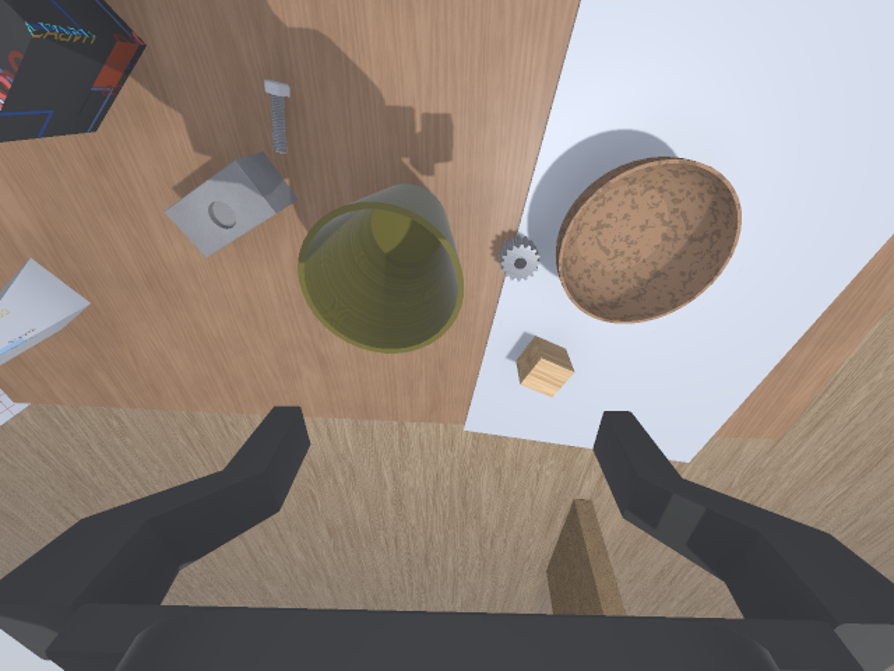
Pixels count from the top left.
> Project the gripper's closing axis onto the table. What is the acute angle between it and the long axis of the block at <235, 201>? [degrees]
28
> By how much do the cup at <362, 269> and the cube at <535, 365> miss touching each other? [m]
0.101
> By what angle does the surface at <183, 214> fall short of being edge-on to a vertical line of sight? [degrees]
90
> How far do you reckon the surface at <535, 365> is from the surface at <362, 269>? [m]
0.147
